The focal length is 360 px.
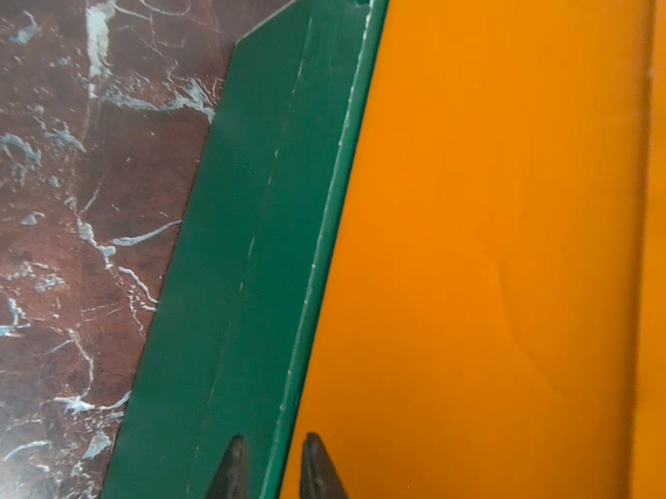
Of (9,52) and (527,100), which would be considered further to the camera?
(9,52)

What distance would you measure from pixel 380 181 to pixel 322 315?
49 millimetres

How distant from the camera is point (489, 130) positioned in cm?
11.5

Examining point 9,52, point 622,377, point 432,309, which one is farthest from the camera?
point 9,52

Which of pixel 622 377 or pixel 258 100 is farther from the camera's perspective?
pixel 258 100

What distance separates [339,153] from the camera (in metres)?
0.138

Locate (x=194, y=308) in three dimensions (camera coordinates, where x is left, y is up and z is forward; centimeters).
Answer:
(7.0, -2.8, 16.9)

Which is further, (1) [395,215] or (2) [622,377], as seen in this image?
(1) [395,215]

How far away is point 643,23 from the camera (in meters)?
0.101

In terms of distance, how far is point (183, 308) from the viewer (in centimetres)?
17.6

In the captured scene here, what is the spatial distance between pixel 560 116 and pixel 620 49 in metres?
0.018

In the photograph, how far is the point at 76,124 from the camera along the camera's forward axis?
16.1 cm

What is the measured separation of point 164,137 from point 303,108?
9.5 cm

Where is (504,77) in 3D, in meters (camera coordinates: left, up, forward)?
(-0.050, 0.049, 0.117)

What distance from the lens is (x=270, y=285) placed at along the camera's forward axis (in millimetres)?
138

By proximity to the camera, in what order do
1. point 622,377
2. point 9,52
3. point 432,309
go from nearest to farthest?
1. point 622,377
2. point 432,309
3. point 9,52

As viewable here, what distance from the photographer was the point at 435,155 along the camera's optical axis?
12.3 cm

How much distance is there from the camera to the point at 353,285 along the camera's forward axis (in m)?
0.124

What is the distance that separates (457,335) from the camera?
0.104 meters

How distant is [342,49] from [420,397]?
0.428 feet

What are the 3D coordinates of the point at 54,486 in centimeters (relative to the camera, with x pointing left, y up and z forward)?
(13.8, -11.1, 15.7)

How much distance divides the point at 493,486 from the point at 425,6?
14.9cm

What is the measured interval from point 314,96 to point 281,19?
7.8 cm
